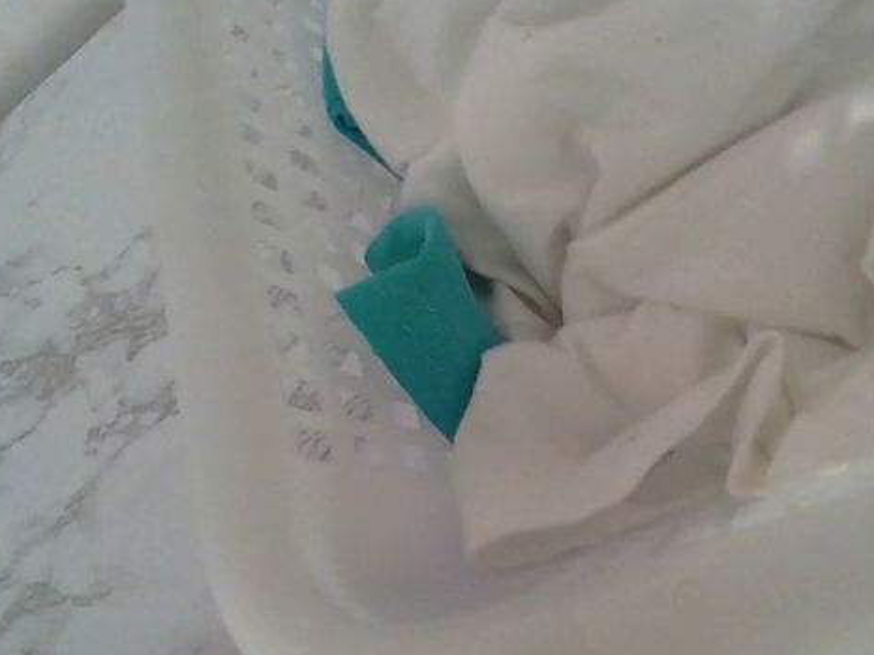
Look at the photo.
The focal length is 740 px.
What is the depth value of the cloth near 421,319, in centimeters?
15.1 cm.
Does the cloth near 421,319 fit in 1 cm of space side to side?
No.
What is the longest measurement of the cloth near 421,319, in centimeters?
3.6 cm.
